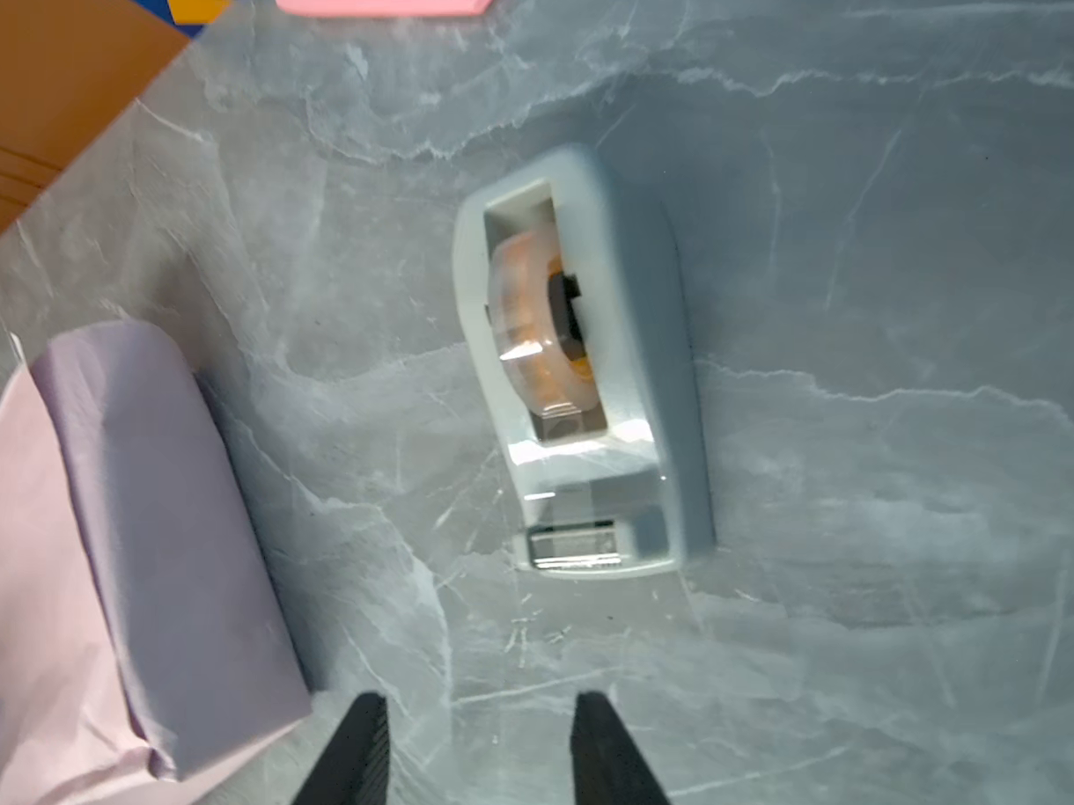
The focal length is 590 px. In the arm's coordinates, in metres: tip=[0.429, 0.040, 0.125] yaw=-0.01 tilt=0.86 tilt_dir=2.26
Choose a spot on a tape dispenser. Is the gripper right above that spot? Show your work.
Tape dispenser: at (585, 367)
Where the gripper would land: (683, 603)
Gap right in the image ≈ -0.009 m
Gap up in the image ≈ 0.063 m
Image right, in the arm's axes = (cos(yaw), sin(yaw)) = (cos(-0.01), sin(-0.01)) = (1.000, -0.010)
Image up, in the arm's axes = (-sin(yaw), cos(yaw)) = (0.010, 1.000)
Move = gap right * image right + gap up * image up = -0.009 * (1.000, -0.010) + 0.063 * (0.010, 1.000) = (-0.008, 0.063) m
Target = tip + move = (0.429, 0.040) + (-0.008, 0.063) = (0.421, 0.103) m
Length of the move = sqrt((-0.008)^2 + 0.063^2) = 0.064 m
Lined up (within 0.02 m)? 0.064 >= 0.02, so no
